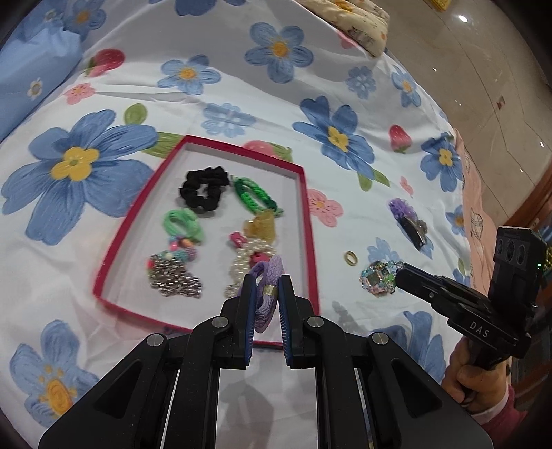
Question: Range to the spot at pixel (134, 247), in cm? Round it. Format: JSON
Answer: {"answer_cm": 20}

Question: Can you measure the spot at pixel (213, 378) to the spot at pixel (86, 273), in cm? Round it. Format: JSON
Answer: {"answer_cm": 19}

Question: Say the depth of the spot at pixel (86, 273). In cm, please. Round it. Format: JSON
Answer: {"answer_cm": 15}

Question: Which of the spot at pixel (213, 378) and the spot at pixel (390, 131) is at the greater distance from the camera? Format: JSON
Answer: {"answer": "spot at pixel (390, 131)"}

Question: Does the spot at pixel (85, 270) appear deeper in the image than the spot at pixel (313, 185)? Format: JSON
Answer: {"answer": false}

Question: Please report the distance between the lens and the spot at pixel (100, 279). In cm, please. Round it. Format: JSON
Answer: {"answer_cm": 14}

Question: Compute the norm of the vector from the spot at pixel (85, 270) to the spot at pixel (100, 279). In cm, please. Round it. Format: JSON
Answer: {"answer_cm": 3}

